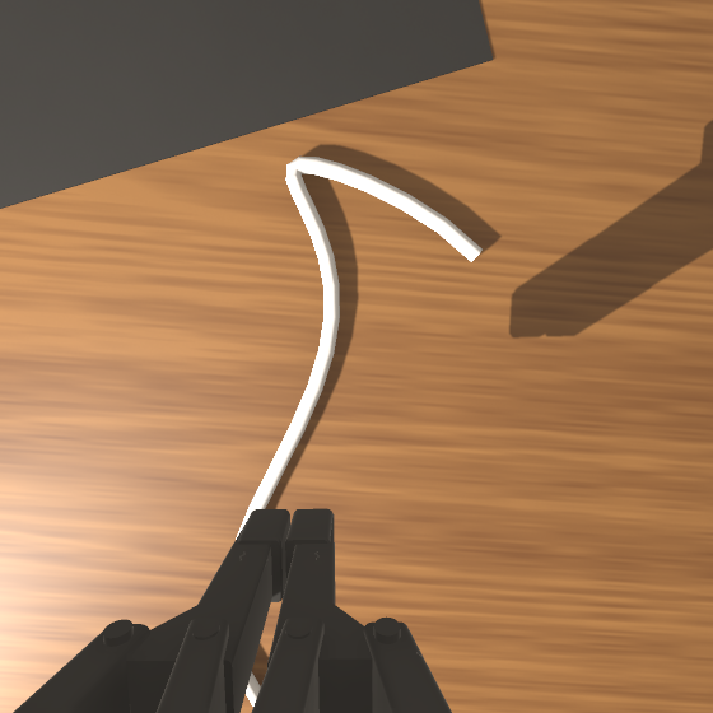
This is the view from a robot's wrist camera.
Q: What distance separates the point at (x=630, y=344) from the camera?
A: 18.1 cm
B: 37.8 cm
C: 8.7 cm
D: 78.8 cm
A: A
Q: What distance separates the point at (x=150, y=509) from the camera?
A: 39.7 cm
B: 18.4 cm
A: B
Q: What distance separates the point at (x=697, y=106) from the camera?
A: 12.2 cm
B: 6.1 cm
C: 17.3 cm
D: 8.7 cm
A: C
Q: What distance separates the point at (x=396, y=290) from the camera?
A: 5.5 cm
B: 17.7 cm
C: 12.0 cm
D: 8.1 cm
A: B
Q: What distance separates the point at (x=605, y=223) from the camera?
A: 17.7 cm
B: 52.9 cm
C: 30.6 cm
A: A
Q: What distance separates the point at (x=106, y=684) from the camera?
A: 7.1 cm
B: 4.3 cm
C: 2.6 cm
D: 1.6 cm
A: A
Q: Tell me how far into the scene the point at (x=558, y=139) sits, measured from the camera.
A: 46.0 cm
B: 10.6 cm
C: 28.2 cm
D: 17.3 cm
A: D
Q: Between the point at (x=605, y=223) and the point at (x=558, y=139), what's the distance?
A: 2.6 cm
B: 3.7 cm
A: B
